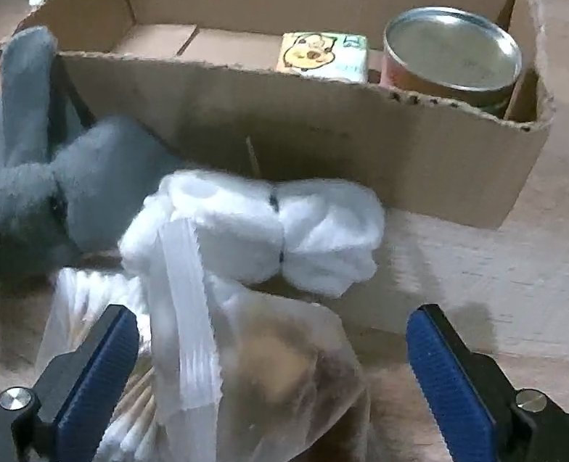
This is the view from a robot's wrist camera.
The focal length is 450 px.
What's the range from the camera to the surface at (200,193)?
15.4 cm

Camera distance of the surface at (558,241)?
17.1 cm

For my depth test, please say which of the surface at (86,344) and the surface at (281,147) is the farther object.
the surface at (281,147)

how much deeper in the frame is the surface at (170,104) than the surface at (75,382)
9.2 cm

